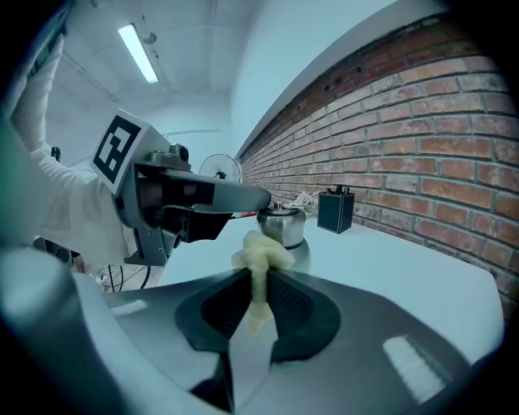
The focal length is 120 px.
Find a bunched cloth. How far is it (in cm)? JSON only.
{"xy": [261, 252], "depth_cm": 10.1}
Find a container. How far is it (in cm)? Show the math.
Position in the image: (285, 230)
Edge pixels: (257, 221), (303, 230)
Apparent size = √((303 − 257)² + (230 − 221)²) = 47 px
Real size ≈ 5.1 cm
Depth = focal length × real size ÷ apparent size = 120 × 5.1 ÷ 47 = 13.0 cm
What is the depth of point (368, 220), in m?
0.399
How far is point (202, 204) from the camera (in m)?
0.104
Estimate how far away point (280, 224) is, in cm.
11.9
